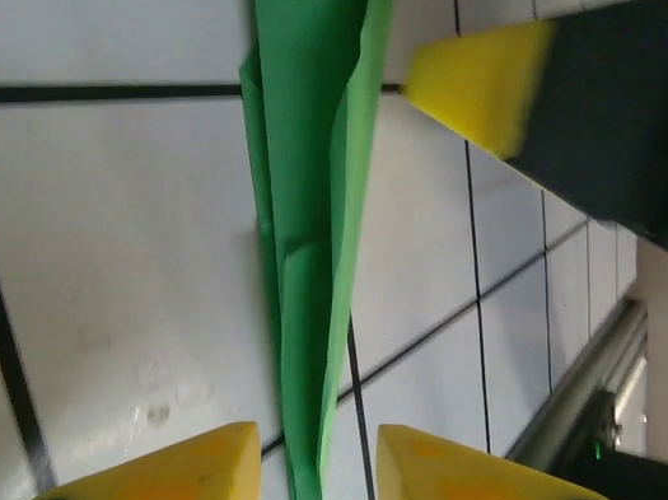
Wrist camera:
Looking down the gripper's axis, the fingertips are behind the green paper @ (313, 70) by 8.9 cm.
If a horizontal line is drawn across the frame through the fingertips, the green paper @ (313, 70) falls above it.
